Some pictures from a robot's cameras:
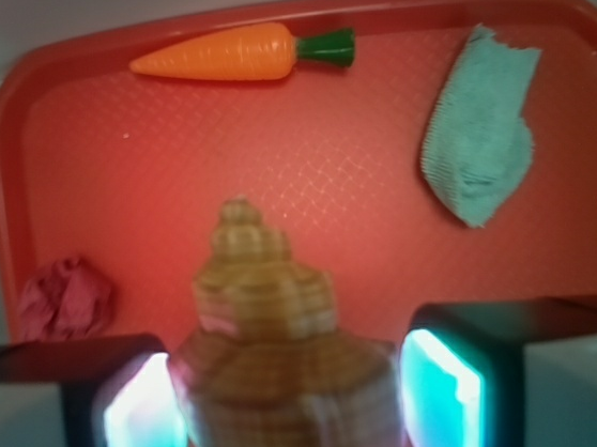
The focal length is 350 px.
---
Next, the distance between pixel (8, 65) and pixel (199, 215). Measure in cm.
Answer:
15.4
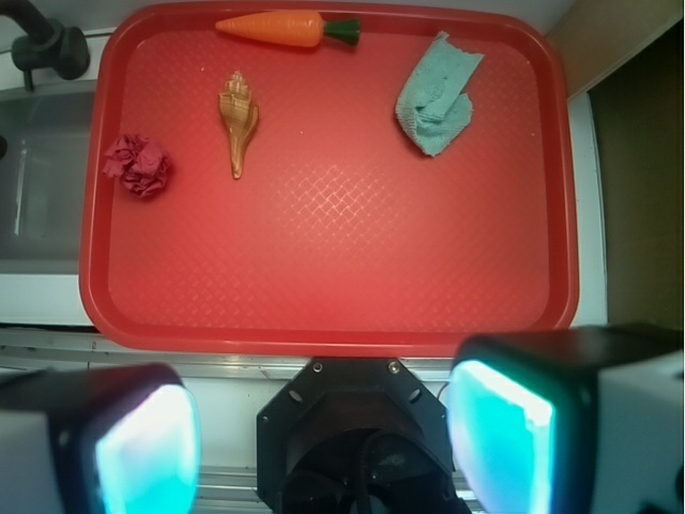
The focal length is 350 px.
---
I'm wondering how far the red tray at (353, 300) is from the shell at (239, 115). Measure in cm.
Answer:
17.3
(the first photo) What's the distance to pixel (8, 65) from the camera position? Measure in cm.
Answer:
20.1
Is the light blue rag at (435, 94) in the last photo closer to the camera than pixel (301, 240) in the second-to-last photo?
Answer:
No
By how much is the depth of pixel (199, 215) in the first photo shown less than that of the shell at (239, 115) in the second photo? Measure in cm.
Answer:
6.6
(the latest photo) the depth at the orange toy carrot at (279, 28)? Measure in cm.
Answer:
28.8
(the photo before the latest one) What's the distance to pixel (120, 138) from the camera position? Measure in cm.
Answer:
20.8
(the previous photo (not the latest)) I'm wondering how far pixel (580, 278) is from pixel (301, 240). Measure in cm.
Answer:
17.5
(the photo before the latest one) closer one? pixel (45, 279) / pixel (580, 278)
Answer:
pixel (45, 279)
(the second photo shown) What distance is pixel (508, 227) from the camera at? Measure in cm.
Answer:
29.9
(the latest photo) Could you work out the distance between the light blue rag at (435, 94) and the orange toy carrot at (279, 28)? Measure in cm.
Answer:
14.1
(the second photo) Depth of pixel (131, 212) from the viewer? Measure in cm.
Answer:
29.1
